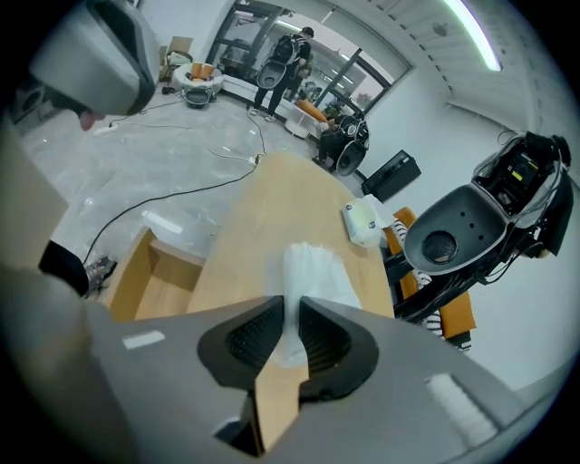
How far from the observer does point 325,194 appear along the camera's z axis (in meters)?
0.45

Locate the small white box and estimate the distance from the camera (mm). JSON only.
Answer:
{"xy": [366, 222], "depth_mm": 362}

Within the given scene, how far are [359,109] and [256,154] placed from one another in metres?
2.56

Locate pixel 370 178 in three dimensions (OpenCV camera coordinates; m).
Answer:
(1.475, -0.967, 2.286)

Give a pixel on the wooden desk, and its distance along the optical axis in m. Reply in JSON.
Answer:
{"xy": [264, 218], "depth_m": 0.260}

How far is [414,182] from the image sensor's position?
5.815ft

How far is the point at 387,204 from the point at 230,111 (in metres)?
2.99

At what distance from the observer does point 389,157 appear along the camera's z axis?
2356 millimetres

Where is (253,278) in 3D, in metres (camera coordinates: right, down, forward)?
(-0.056, 0.071, 0.191)

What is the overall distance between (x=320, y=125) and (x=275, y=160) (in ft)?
8.14

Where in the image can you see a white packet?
(312, 266)

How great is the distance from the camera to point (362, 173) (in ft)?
9.22

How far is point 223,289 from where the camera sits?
0.534 feet

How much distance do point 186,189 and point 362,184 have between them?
2740 millimetres

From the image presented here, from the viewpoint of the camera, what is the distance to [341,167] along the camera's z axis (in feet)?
5.40

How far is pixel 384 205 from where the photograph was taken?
2.26 metres

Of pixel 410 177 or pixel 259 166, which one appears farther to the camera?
pixel 410 177

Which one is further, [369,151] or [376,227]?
[369,151]

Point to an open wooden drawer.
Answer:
(144, 275)

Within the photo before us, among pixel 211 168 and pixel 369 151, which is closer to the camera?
pixel 211 168

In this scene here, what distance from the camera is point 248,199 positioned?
0.866 ft
